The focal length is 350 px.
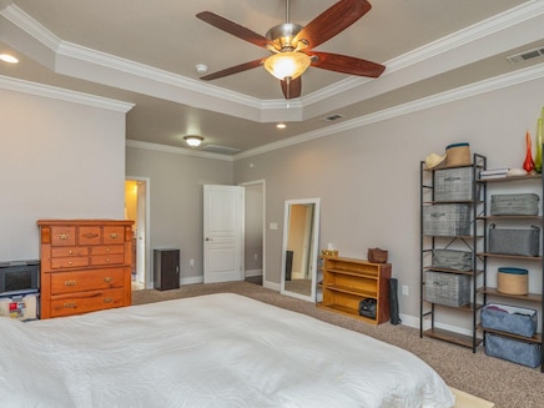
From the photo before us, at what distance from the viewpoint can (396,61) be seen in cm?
363

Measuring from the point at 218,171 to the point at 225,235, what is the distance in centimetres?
130

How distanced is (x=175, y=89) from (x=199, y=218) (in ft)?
10.4

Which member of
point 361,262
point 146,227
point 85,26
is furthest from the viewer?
point 146,227

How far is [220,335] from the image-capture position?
1.75 m

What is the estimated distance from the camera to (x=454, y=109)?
150 inches

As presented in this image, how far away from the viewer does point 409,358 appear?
5.06 ft

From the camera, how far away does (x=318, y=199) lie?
532cm

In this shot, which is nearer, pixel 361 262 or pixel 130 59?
pixel 130 59

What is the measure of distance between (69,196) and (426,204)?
3.87 meters

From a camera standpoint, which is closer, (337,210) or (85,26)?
(85,26)

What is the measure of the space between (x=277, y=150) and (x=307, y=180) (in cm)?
91

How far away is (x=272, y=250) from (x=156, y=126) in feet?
9.13

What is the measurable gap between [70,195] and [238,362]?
3.21 meters

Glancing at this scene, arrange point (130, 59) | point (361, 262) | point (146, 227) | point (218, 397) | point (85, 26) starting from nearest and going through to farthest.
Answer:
point (218, 397) → point (85, 26) → point (130, 59) → point (361, 262) → point (146, 227)

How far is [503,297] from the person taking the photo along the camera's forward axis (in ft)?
10.9

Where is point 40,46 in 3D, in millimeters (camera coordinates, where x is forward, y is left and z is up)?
(3098, 2029, 1367)

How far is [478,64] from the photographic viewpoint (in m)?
3.17

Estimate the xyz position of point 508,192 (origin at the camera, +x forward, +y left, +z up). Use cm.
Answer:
(338, -224, 10)

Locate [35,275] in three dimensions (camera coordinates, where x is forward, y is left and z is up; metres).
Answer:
(3.28, 2.30, -0.70)

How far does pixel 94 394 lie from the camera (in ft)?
3.72

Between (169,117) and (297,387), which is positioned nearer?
(297,387)

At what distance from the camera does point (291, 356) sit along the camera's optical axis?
58.9 inches
